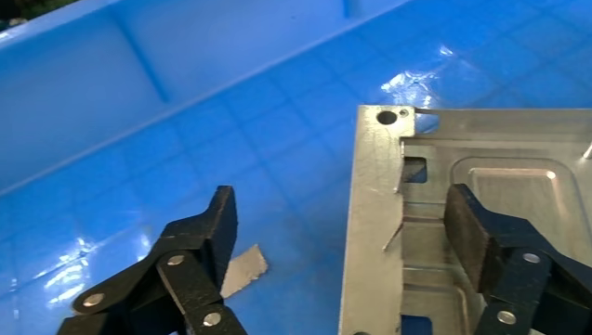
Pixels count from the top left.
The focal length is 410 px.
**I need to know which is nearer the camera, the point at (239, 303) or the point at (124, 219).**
The point at (239, 303)

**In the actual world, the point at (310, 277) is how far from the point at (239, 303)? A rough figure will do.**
45 mm

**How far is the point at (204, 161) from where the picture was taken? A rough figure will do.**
322 mm

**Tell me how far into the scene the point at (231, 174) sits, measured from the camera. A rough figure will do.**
306 mm

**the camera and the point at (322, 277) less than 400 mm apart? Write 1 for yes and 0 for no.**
1

